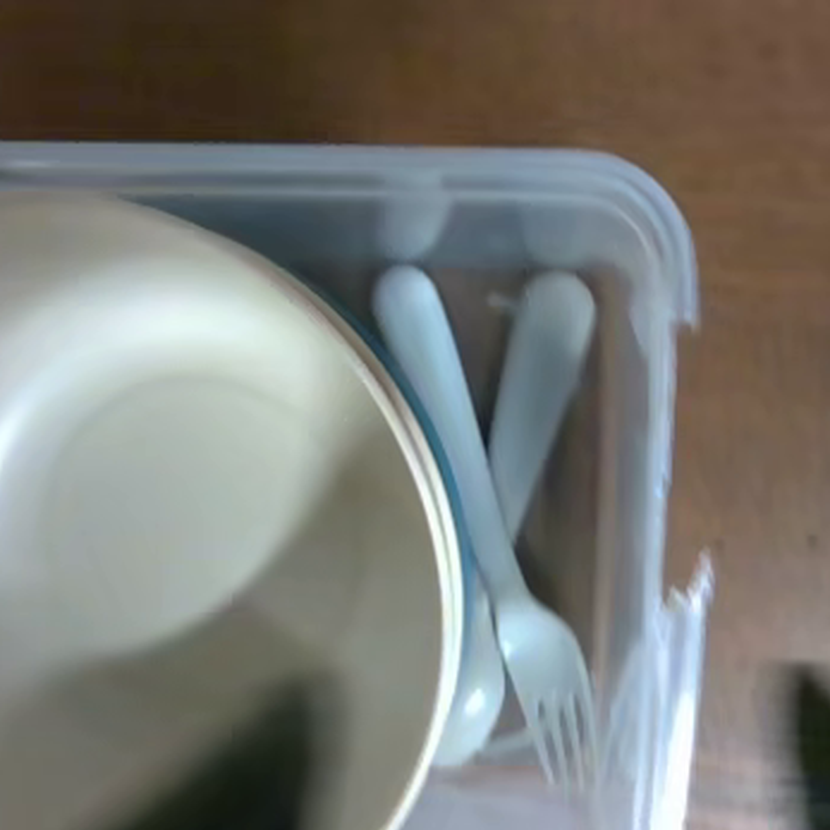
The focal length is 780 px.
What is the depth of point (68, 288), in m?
0.18
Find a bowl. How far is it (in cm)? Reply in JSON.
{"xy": [116, 527], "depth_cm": 22.0}
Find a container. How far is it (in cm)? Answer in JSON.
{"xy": [328, 192], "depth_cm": 14.5}
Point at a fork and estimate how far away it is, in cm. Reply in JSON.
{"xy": [541, 649], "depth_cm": 23.7}
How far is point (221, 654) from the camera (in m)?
0.22
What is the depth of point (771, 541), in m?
0.24
